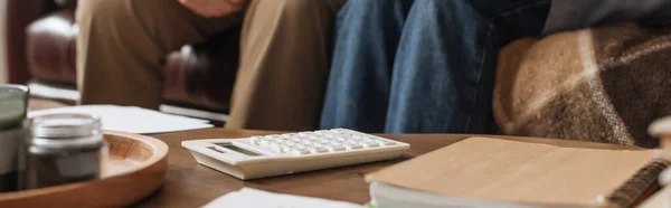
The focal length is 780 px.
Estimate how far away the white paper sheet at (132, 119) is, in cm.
91.1
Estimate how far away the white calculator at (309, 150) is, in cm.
64.9
